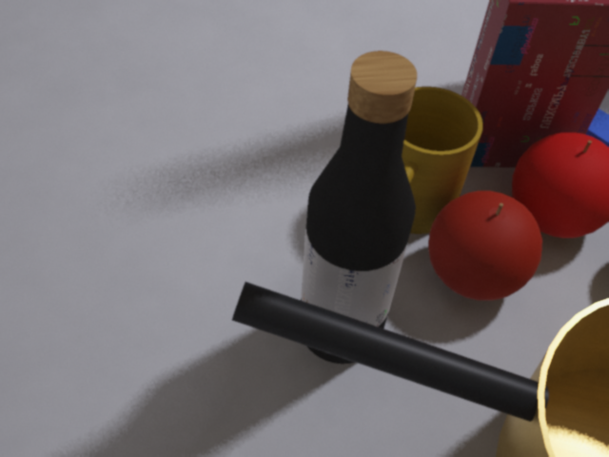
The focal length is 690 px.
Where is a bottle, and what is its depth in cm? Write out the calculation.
Location: (363, 199)
Endpoints: (322, 172), (413, 197)
Size in pixels = √((413 - 322)² + (197 - 172)²) = 94 px
Physical size ≈ 5.0 cm
Distance = focal length × physical size / size in pixels = 690 × 5.0 / 94 = 36.7 cm
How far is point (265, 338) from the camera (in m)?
0.486
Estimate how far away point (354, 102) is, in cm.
31.4
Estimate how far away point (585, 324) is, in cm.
41.3
